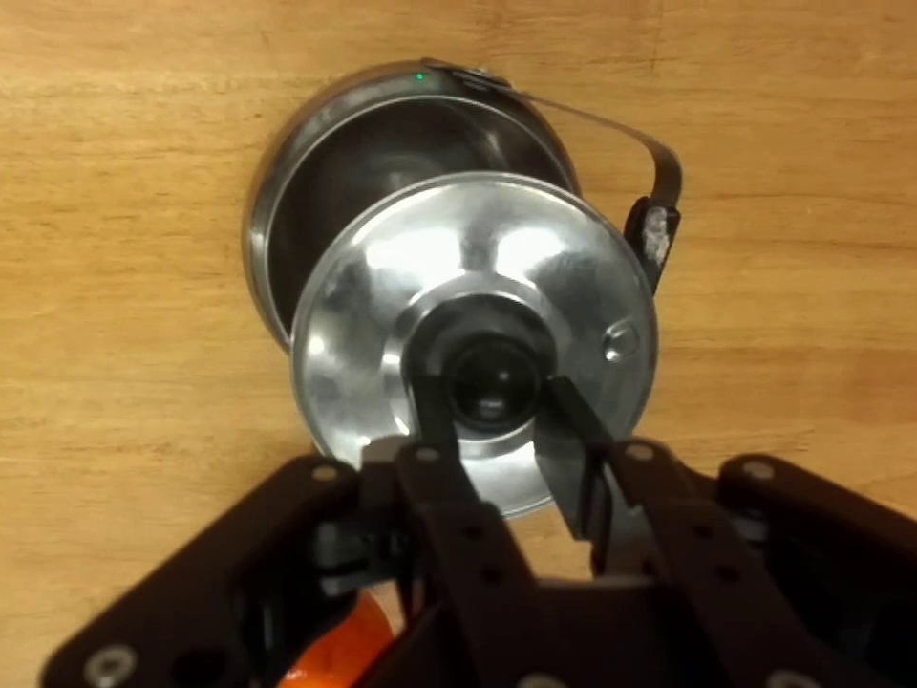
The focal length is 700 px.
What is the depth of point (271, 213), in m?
0.205
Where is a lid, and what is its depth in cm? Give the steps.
Position in the image: (480, 254)
Endpoints: (292, 331), (650, 293)
Apparent size = sqrt((650 - 292)^2 + (331 - 293)^2) = 360 px
Physical size: about 9.2 cm
Distance = focal length * physical size / apparent size = 700 * 9.2 / 360 = 17.9 cm
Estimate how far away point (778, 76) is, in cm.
27.0
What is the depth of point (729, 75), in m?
0.268
